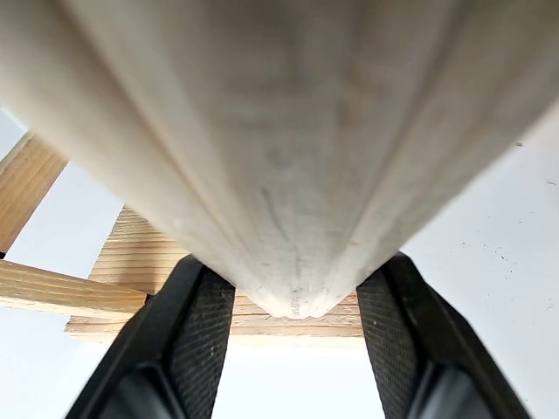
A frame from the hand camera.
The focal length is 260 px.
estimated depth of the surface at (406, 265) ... 7.0 cm
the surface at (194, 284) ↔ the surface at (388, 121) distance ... 5.4 cm
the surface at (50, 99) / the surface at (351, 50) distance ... 3.8 cm
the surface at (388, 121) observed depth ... 3.6 cm
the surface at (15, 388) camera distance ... 21.4 cm
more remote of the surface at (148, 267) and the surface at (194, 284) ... the surface at (148, 267)
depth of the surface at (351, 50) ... 2.9 cm
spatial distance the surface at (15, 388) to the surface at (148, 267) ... 17.9 cm
